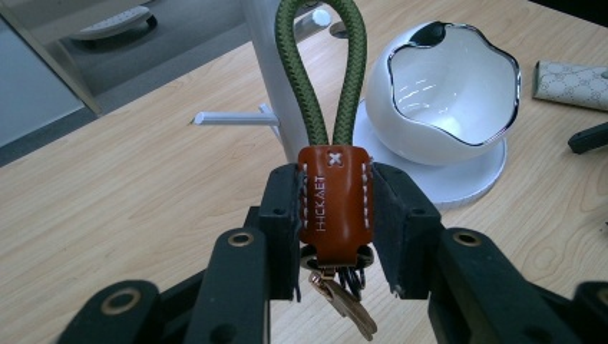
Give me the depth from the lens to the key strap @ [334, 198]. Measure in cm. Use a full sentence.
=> From the lens, the key strap @ [334, 198] is about 9.4 cm away.
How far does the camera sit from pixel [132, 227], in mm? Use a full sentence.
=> In this image, the depth of pixel [132, 227] is roughly 320 mm.
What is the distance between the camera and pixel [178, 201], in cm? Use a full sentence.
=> In camera coordinates, pixel [178, 201] has a depth of 33.2 cm.
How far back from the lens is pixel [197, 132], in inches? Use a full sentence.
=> From the lens, pixel [197, 132] is about 15.2 in away.
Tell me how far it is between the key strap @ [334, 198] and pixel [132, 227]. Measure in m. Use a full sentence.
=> The distance from the key strap @ [334, 198] to pixel [132, 227] is 0.297 m.
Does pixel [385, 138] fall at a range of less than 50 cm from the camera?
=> yes
